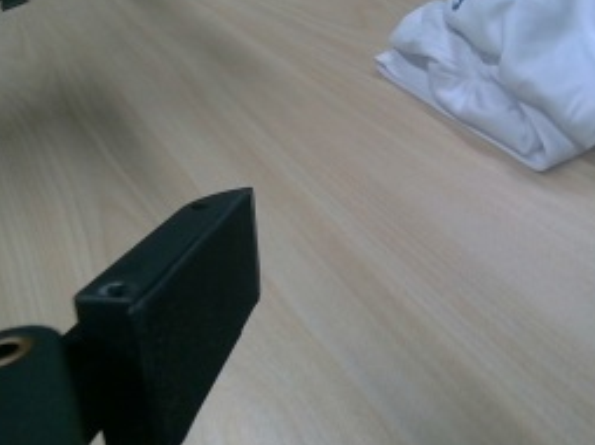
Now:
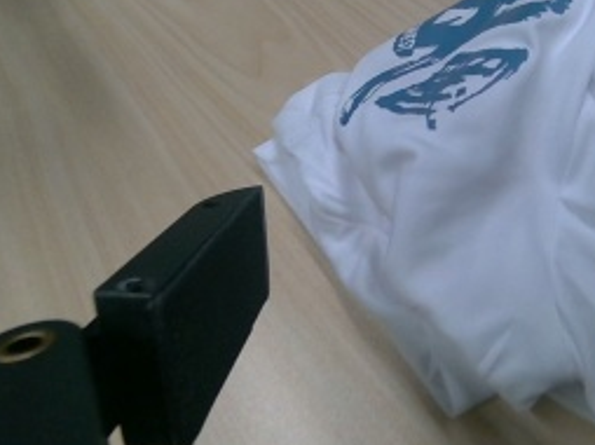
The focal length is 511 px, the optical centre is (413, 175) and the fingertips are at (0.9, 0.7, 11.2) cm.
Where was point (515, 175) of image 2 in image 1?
[571, 25]
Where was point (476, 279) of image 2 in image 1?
[559, 64]
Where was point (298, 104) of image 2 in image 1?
[410, 20]
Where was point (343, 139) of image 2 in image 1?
[455, 20]
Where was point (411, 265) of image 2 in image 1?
[517, 59]
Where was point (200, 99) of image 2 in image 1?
[320, 43]
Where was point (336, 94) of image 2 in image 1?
[439, 8]
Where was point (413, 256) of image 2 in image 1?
[519, 54]
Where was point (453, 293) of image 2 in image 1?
[545, 72]
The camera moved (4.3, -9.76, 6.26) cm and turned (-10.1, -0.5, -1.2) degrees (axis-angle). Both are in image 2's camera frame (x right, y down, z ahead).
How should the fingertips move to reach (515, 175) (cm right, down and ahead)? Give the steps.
Same point in image 1: (571, 25)
Lens distortion: small
Without the rotation = (571, 25) rotated by (10.1, 0.5, 1.2) degrees = (592, -76)
Shift in y = -76 - 175 = -251 px
Pixels from centre = -76 - 175 = -251 px
Depth = (focal length * move down - pixels from centre * move ahead) / shift = (511 * (-9.76) - (-251) * 6.26) / (-251) = (-4987.36 - (-1571.26)) / (-251) = -3416.1 / (-251) = 13.6 cm
Right of the camera = (x - centre x) * depth / focal length = (515 - 413) * 13.6 / 511 = 2.7 cm
Down from the camera = (y - centre y) * depth / focal length = (175 - 175) * 13.6 / 511 = 0.0 cm
From the fingertips = (right, down, depth) - fingertips = (2.7, 0.0, 13.6) - (0.9, 0.7, 11.2) = (1.8, -0.7, 2.4) cm
Would the fingertips close on that exact spot? no
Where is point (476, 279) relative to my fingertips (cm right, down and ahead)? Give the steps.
Same point in image 1: (559, 64)
Lens distortion: small
Without the rotation = (559, 64) rotated by (10.1, 0.5, 1.2) degrees = (576, -32)
Shift in y = -32 - 279 = -311 px
Pixels from centre = -32 - 175 = -207 px
Depth = (focal length * move down - pixels from centre * move ahead) / shift = (511 * (-9.76) - (-207) * 6.26) / (-311) = (-4987.36 - (-1295.82)) / (-311) = -3691.54 / (-311) = 11.9 cm
Right of the camera = (x - centre x) * depth / focal length = (476 - 413) * 11.9 / 511 = 1.5 cm
Down from the camera = (y - centre y) * depth / focal length = (279 - 175) * 11.9 / 511 = 2.4 cm
From the fingertips = (right, down, depth) - fingertips = (1.5, 2.4, 11.9) - (0.9, 0.7, 11.2) = (0.6, 1.7, 0.7) cm
Would the fingertips close on that exact spot? no
